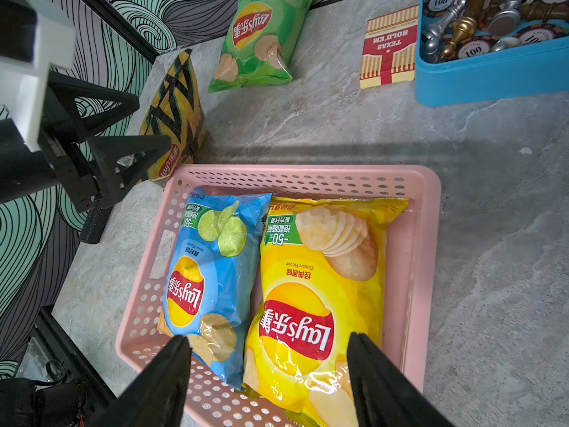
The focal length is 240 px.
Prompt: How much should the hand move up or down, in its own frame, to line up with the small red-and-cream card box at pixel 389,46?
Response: 12.6 cm up

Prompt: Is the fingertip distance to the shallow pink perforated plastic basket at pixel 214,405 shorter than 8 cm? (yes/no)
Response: No

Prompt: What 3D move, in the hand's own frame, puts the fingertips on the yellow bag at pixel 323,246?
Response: 5.6 cm to the right, 4.4 cm down, 13.1 cm forward

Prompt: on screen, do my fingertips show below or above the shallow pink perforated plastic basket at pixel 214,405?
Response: Above

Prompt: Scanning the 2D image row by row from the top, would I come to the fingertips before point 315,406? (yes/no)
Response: Yes

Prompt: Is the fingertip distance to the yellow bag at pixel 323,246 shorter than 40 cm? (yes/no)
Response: Yes

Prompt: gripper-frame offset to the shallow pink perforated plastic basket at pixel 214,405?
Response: 5.0 cm to the left, 17.6 cm down, 6.8 cm forward

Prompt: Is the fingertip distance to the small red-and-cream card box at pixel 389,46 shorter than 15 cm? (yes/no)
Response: No

